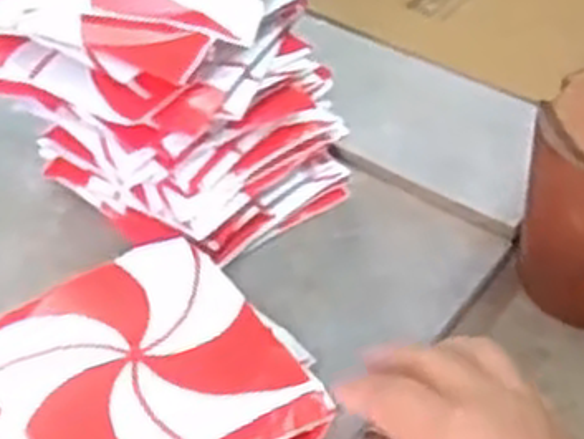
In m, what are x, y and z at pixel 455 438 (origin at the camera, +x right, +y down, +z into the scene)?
(0.054, 0.073, 0.384)

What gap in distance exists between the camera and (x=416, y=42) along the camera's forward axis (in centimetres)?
68.4

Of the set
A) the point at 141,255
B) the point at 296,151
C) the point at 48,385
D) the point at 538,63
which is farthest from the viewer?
the point at 538,63

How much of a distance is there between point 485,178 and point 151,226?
17.1 centimetres

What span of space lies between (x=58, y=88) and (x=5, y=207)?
0.102 m

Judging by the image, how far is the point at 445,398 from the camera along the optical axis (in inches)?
15.94

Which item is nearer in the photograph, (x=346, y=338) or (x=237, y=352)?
(x=237, y=352)

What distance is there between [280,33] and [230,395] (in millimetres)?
178

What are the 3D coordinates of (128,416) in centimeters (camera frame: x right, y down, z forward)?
(-6.2, 7.5, 45.3)

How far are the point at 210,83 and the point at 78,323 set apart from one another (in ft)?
0.382

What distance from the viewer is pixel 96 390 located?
0.461 metres

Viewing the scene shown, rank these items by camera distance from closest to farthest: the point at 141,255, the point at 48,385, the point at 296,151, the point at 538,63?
the point at 48,385 < the point at 141,255 < the point at 296,151 < the point at 538,63

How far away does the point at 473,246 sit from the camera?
0.565 metres

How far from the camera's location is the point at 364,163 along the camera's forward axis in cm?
60.2

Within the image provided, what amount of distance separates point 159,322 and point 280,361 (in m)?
0.054

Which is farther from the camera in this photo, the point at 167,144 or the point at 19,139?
the point at 19,139

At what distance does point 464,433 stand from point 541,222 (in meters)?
0.167

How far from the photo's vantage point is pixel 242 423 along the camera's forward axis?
1.478 feet

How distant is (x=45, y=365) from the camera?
0.473 meters

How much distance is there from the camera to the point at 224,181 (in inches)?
21.36

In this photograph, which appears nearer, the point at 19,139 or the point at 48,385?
the point at 48,385

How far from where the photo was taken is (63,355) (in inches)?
18.75

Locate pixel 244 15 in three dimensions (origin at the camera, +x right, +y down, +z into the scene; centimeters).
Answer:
(-2.0, -8.7, 49.9)
